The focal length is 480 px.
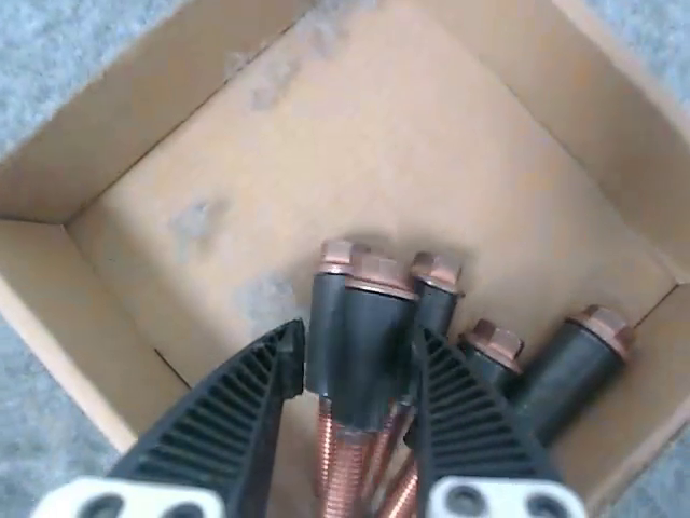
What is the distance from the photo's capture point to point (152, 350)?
0.508 feet

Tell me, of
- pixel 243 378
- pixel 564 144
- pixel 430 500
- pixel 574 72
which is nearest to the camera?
pixel 430 500

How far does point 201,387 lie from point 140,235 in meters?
0.080

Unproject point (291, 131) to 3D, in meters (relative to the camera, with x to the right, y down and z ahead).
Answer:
(-0.022, -0.045, 0.170)

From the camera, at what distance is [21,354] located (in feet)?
0.520

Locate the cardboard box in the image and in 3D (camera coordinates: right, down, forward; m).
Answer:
(140, 97), at (-0.063, -0.048, 0.144)

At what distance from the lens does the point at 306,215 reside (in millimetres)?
166

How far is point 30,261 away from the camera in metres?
0.130

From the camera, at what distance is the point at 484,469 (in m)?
0.082

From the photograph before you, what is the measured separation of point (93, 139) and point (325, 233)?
0.075 metres

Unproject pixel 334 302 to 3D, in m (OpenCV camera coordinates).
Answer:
(-0.006, 0.011, 0.128)

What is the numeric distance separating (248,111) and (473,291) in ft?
0.326

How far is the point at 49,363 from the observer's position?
114 mm

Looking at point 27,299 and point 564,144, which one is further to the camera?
point 564,144

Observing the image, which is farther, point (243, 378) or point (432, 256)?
point (432, 256)

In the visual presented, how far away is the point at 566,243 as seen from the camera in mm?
164

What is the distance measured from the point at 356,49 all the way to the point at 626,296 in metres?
0.126

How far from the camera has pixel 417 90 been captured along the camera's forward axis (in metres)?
0.171
